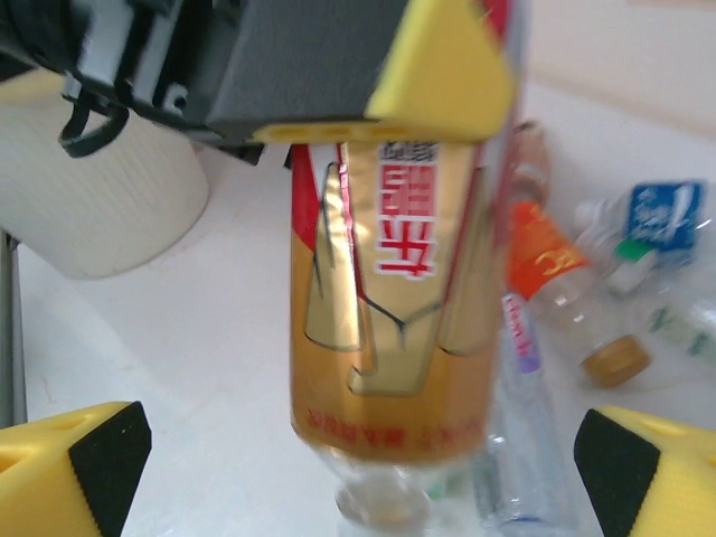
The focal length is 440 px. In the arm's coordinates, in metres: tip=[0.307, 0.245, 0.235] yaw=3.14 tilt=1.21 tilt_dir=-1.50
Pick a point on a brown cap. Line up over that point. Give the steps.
Brown cap: at (615, 358)
Going straight down, the gripper lands at: (385, 474)
Gap right in the picture ≈ 0.131 m
Gap up in the picture ≈ 0.109 m
Picture right, in the arm's axes = (cos(yaw), sin(yaw)) = (cos(3.14), sin(3.14)) = (-1.000, 0.002)
Picture up, in the arm's axes = (-sin(yaw), cos(yaw)) = (-0.002, -1.000)
Move = gap right × picture right + gap up × picture up = 0.131 × (-1.000, 0.002) + 0.109 × (-0.002, -1.000) = (-0.131, -0.109) m
Goal = tip + move = (0.307, 0.245) + (-0.131, -0.109) = (0.176, 0.136) m
Distance to move = √((-0.131)² + (-0.109)²) = 0.170 m
Lined up to begin with (within 0.02 m)? 0.170 ≥ 0.02, so no
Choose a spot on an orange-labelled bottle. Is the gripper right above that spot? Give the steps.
Orange-labelled bottle: at (548, 263)
Going straight down, the gripper lands at: (385, 474)
Gap right in the picture ≈ 0.107 m
Gap up in the picture ≈ 0.179 m
Picture right, in the arm's axes = (cos(yaw), sin(yaw)) = (cos(3.14), sin(3.14)) = (-1.000, 0.002)
Picture up, in the arm's axes = (-sin(yaw), cos(yaw)) = (-0.002, -1.000)
Move = gap right × picture right + gap up × picture up = 0.107 × (-1.000, 0.002) + 0.179 × (-0.002, -1.000) = (-0.107, -0.179) m
Goal = tip + move = (0.307, 0.245) + (-0.107, -0.179) = (0.200, 0.066) m
Distance to move = √((-0.107)² + (-0.179)²) = 0.209 m
Lined up (within 0.02 m)? 0.209 ≥ 0.02, so no
